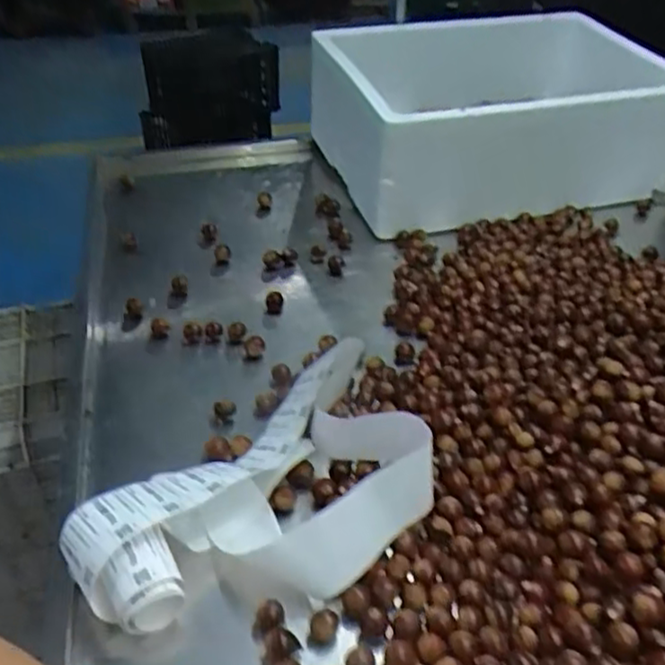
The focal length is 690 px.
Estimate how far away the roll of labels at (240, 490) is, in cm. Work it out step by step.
Endpoints: (99, 619), (420, 417)
Actual size ≈ 32.6 cm
Size in the image = √((420 - 99)² + (619 - 417)²) = 379 px
Distance = focal length · actual size / size in the image = 690 · 32.6 / 379 = 59.4 cm
